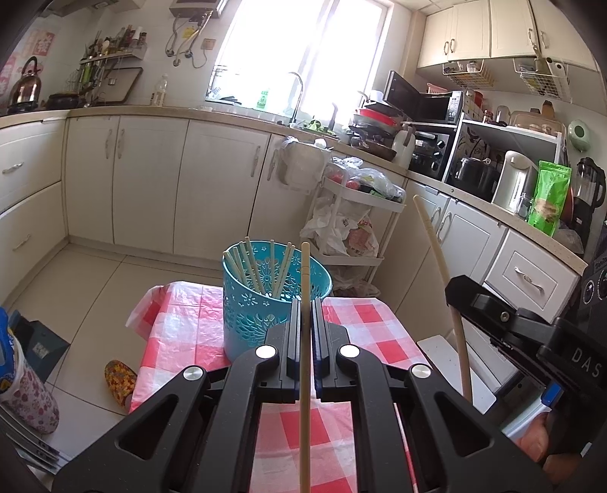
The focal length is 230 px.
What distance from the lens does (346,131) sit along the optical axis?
1.515m

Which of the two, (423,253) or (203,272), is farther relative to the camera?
(203,272)

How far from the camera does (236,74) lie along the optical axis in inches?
48.10

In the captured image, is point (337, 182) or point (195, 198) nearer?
point (337, 182)

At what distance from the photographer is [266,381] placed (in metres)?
0.069

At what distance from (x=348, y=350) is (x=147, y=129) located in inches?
44.40

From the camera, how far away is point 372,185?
824 millimetres

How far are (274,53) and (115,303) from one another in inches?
69.62

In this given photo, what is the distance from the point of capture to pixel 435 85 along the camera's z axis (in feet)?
3.882

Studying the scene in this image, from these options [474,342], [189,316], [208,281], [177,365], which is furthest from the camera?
[208,281]

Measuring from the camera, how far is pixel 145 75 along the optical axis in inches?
37.39

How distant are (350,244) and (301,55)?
4.530ft

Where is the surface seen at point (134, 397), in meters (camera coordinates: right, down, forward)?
(-0.207, 0.186, 0.186)

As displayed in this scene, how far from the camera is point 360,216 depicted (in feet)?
2.900

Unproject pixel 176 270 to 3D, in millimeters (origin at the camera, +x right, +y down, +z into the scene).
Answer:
(-652, 123, 1092)

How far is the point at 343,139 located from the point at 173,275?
4.207 ft

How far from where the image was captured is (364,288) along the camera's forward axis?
1145mm

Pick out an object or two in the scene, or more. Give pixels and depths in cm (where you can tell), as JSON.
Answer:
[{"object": "bench", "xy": [178, 304], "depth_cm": 36.3}, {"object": "blue basket", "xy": [261, 304], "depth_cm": 22.7}, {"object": "pale chopstick", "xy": [304, 364]}]
